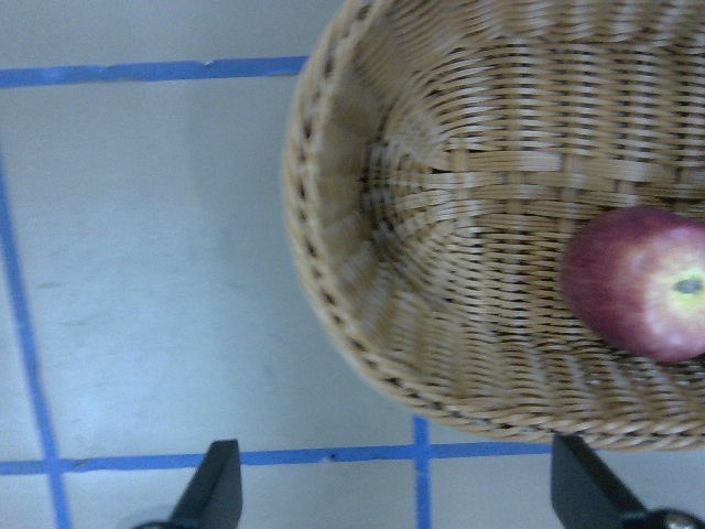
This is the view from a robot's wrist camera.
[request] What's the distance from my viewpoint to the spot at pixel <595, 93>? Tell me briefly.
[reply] About 0.281 metres from the camera.
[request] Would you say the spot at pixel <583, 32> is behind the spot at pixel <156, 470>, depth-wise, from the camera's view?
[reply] No.
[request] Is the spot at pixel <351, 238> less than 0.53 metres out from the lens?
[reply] Yes.
